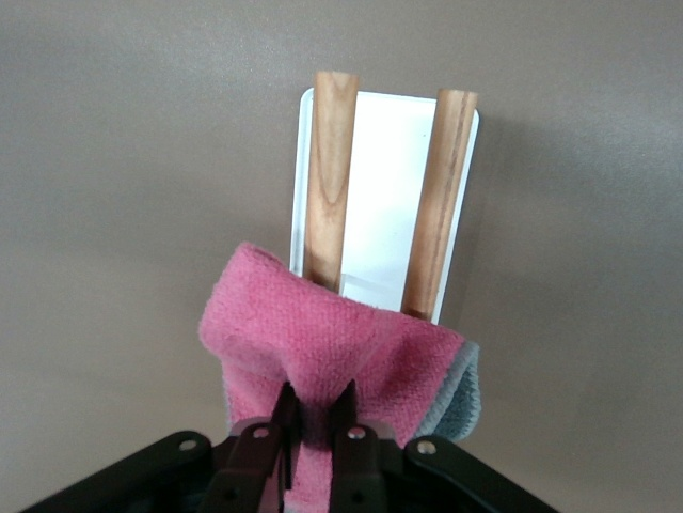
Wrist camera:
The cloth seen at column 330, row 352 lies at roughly 14.0 cm from the camera.
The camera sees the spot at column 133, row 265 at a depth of 30.1 cm.
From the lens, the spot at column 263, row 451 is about 10.8 cm away.
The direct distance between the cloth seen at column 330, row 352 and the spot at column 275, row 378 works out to 2.7 cm.
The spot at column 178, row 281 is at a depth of 30.2 cm.
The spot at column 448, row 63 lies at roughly 23.7 cm from the camera.
